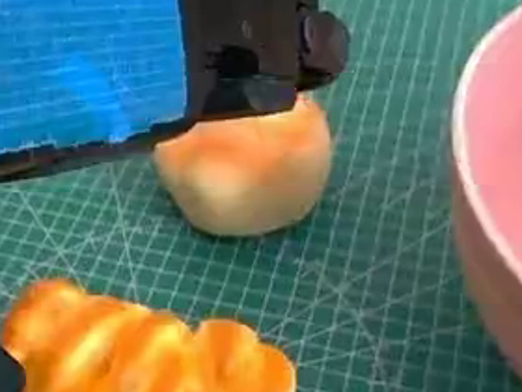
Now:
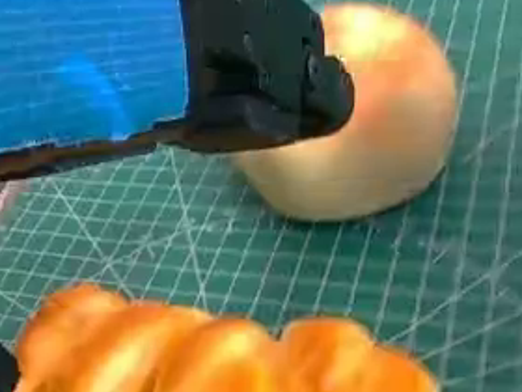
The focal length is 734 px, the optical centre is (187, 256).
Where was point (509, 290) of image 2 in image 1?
[350, 302]
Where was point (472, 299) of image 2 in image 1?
[324, 306]
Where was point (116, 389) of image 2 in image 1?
[86, 359]
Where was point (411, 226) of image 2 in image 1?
[288, 247]
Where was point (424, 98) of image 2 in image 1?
[308, 158]
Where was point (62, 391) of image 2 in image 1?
[46, 360]
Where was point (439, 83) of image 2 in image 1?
[319, 147]
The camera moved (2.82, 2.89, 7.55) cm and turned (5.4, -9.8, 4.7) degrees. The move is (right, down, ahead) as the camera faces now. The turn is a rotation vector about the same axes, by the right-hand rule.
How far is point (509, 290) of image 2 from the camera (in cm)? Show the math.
In image 1: (350, 302)
Lens distortion: small
With the camera's turn undone = (350, 302) rotated by (-5.4, 9.8, -4.7) degrees = (497, 357)
Shift in y = 357 − 290 = 67 px
Pixels from centre = 357 − 256 = 101 px
Depth = (focal length × move down − pixels from centre × move ahead) / shift = (734 × 2.89 − 101 × 7.55) / 67 = (2121.26 − 762.55) / 67 = 1358.71 / 67 = 20.3 cm
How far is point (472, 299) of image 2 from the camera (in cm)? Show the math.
In image 1: (324, 306)
Lens distortion: small
With the camera's turn undone = (324, 306) rotated by (-5.4, 9.8, -4.7) degrees = (469, 363)
Shift in y = 363 − 299 = 64 px
Pixels from centre = 363 − 256 = 107 px
Depth = (focal length × move down − pixels from centre × move ahead) / shift = (734 × 2.89 − 107 × 7.55) / 64 = (2121.26 − 807.85) / 64 = 1313.41 / 64 = 20.5 cm
